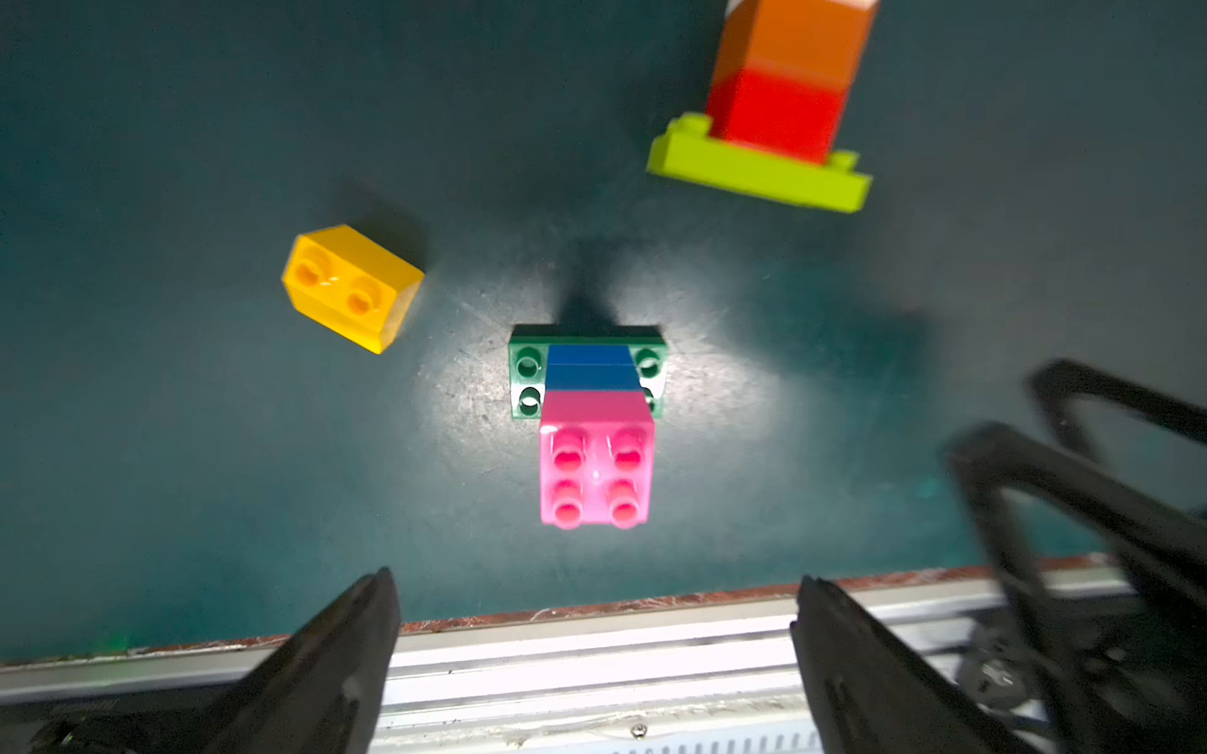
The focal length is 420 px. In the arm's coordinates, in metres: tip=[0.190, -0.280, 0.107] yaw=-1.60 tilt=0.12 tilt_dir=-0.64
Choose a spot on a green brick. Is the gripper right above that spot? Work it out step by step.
Green brick: at (525, 347)
Where the gripper would land: (590, 501)
Gap right in the image ≈ -0.022 m
Gap up in the image ≈ 0.029 m
Image right, in the arm's axes = (cos(yaw), sin(yaw)) = (cos(-1.60), sin(-1.60)) = (-0.029, -1.000)
Image up, in the arm's axes = (-sin(yaw), cos(yaw)) = (1.000, -0.029)
Move = gap right * image right + gap up * image up = -0.022 * (-0.029, -1.000) + 0.029 * (1.000, -0.029) = (0.030, 0.021) m
Goal = tip + move = (0.190, -0.280) + (0.030, 0.021) = (0.220, -0.259) m
Distance to move = sqrt(0.030^2 + 0.021^2) = 0.037 m
Lined up (within 0.02 m)? 0.037 >= 0.02, so no
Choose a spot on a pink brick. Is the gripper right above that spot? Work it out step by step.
Pink brick: at (597, 428)
Where the gripper would land: (590, 501)
Gap right in the image ≈ 0.002 m
Gap up in the image ≈ 0.023 m
Image right, in the arm's axes = (cos(yaw), sin(yaw)) = (cos(-1.60), sin(-1.60)) = (-0.029, -1.000)
Image up, in the arm's axes = (-sin(yaw), cos(yaw)) = (1.000, -0.029)
Move = gap right * image right + gap up * image up = 0.002 * (-0.029, -1.000) + 0.023 * (1.000, -0.029) = (0.023, -0.003) m
Goal = tip + move = (0.190, -0.280) + (0.023, -0.003) = (0.213, -0.283) m
Distance to move = sqrt(0.023^2 + (-0.003)^2) = 0.023 m
Lined up (within 0.02 m)? 0.023 >= 0.02, so no
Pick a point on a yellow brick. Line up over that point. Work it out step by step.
Yellow brick: at (349, 284)
Where the gripper would land: (590, 501)
Gap right in the image ≈ -0.076 m
Gap up in the image ≈ 0.056 m
Image right, in the arm's axes = (cos(yaw), sin(yaw)) = (cos(-1.60), sin(-1.60)) = (-0.029, -1.000)
Image up, in the arm's axes = (-sin(yaw), cos(yaw)) = (1.000, -0.029)
Move = gap right * image right + gap up * image up = -0.076 * (-0.029, -1.000) + 0.056 * (1.000, -0.029) = (0.058, 0.074) m
Goal = tip + move = (0.190, -0.280) + (0.058, 0.074) = (0.248, -0.206) m
Distance to move = sqrt(0.058^2 + 0.074^2) = 0.094 m
Lined up before moving (within 0.02 m)? 0.094 >= 0.02, so no
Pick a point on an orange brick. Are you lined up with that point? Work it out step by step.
Orange brick: at (802, 40)
Where the gripper would land: (590, 501)
Gap right in the image ≈ 0.063 m
Gap up in the image ≈ 0.119 m
Image right, in the arm's axes = (cos(yaw), sin(yaw)) = (cos(-1.60), sin(-1.60)) = (-0.029, -1.000)
Image up, in the arm's axes = (-sin(yaw), cos(yaw)) = (1.000, -0.029)
Move = gap right * image right + gap up * image up = 0.063 * (-0.029, -1.000) + 0.119 * (1.000, -0.029) = (0.117, -0.066) m
Goal = tip + move = (0.190, -0.280) + (0.117, -0.066) = (0.307, -0.346) m
Distance to move = sqrt(0.117^2 + (-0.066)^2) = 0.134 m
Lined up (within 0.02 m)? 0.134 >= 0.02, so no
